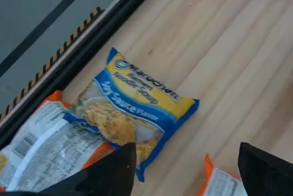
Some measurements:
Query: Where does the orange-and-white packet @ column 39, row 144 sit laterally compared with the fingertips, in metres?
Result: 0.165 m left
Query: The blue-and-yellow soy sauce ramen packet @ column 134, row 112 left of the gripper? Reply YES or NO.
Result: YES
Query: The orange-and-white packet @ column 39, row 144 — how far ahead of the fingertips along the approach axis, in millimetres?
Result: 123 mm
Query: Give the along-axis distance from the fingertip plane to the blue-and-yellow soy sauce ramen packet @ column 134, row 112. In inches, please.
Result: 5.1 in
